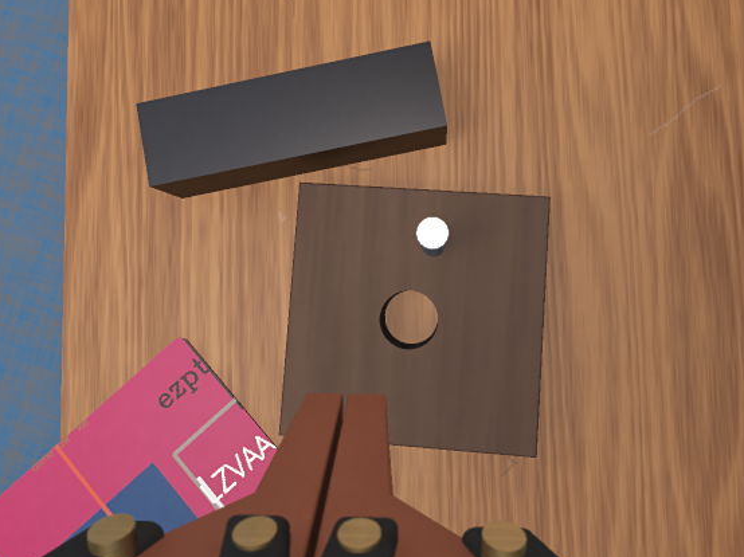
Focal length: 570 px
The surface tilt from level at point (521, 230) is 0°.
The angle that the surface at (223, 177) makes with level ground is 89°.
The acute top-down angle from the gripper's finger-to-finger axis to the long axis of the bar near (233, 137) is 12°.
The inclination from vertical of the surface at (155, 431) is 90°.
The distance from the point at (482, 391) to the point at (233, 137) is 10 cm.
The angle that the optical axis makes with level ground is 83°.
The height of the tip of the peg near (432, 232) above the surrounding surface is 3 cm.
